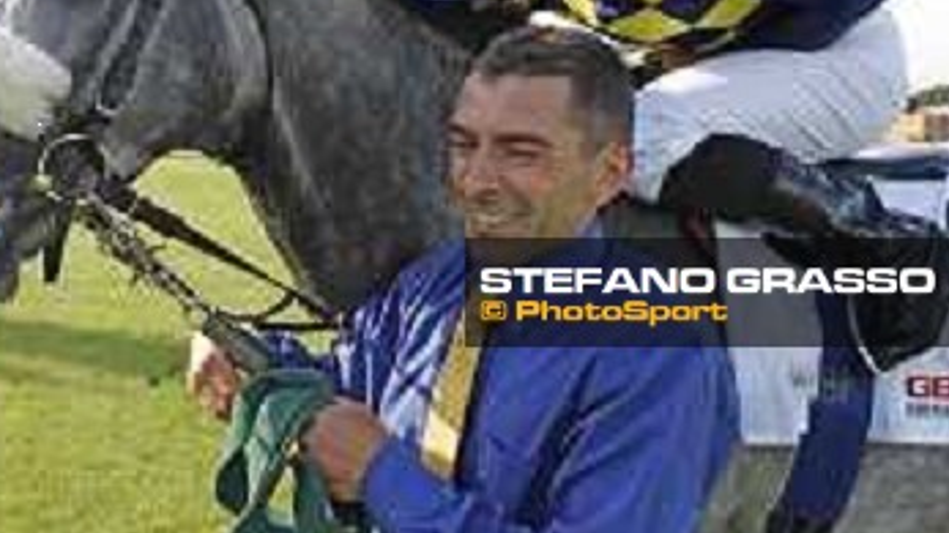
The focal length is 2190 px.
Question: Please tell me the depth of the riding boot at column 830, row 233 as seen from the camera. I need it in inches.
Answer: 120.4

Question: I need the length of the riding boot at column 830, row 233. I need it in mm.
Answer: 416

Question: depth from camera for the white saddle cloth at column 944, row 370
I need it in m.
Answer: 3.168

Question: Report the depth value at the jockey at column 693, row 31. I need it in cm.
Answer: 320.7

